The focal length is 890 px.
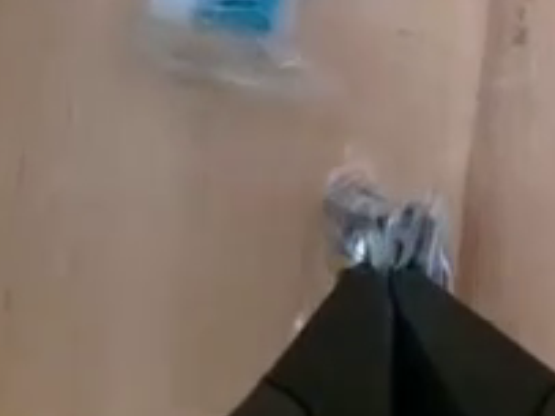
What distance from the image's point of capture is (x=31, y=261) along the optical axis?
123 mm

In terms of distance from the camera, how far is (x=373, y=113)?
120mm

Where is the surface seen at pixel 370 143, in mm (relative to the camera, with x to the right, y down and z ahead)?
(13, -9, 120)

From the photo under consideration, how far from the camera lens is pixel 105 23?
0.119 metres

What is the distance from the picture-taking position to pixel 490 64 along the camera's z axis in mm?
118

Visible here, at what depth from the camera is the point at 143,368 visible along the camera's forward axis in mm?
124

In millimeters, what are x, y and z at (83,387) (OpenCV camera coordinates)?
(-27, 25, 124)

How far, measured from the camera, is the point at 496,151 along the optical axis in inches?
4.71

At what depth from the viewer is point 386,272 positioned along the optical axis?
0.106 meters

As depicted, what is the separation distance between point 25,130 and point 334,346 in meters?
0.059

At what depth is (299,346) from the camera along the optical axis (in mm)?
84

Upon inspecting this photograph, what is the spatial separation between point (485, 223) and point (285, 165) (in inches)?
1.12

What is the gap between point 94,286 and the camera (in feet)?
0.403

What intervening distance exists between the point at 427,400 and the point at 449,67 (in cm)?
5.4

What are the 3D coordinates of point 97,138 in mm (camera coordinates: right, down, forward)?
(-24, -10, 121)
